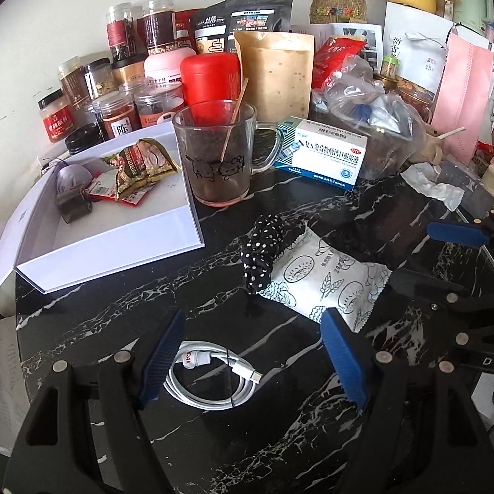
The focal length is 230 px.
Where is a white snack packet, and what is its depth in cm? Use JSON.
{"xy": [315, 276], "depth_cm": 17.2}
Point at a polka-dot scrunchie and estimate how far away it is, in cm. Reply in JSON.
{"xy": [260, 249], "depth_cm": 19.2}
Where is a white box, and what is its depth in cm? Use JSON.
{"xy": [55, 254], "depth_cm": 17.0}
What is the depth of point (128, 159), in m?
0.25
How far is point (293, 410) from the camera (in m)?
0.15
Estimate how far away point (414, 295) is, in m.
0.12
